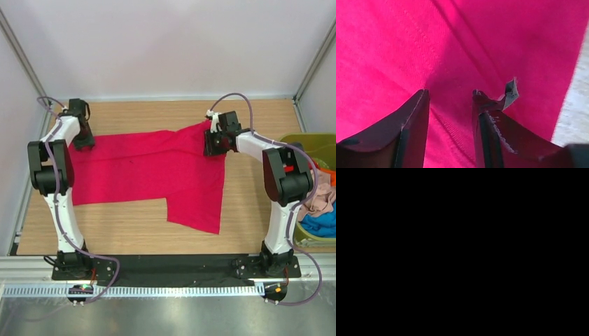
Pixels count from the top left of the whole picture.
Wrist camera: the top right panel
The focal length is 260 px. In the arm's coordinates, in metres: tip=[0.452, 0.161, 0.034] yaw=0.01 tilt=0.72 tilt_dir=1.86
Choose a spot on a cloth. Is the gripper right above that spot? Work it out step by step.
Cloth: pixel (374, 6)
Where the gripper would land: (454, 89)
Offset right in the picture ≈ -0.047 m
Offset up in the picture ≈ 0.050 m
Picture right, in the arm's axes = (cos(yaw), sin(yaw)) = (cos(0.01), sin(0.01)) = (1.000, 0.010)
Picture up, in the arm's axes = (-sin(yaw), cos(yaw)) = (-0.010, 1.000)
Move = offset right * picture right + offset up * picture up = -0.047 * (1.000, 0.010) + 0.050 * (-0.010, 1.000) = (-0.048, 0.050) m
Goal = tip + move = (0.452, 0.161) + (-0.048, 0.050) = (0.404, 0.211) m
Distance to move = sqrt((-0.048)^2 + 0.050^2) = 0.069 m
Lined up (within 0.02 m)? 0.069 >= 0.02, so no
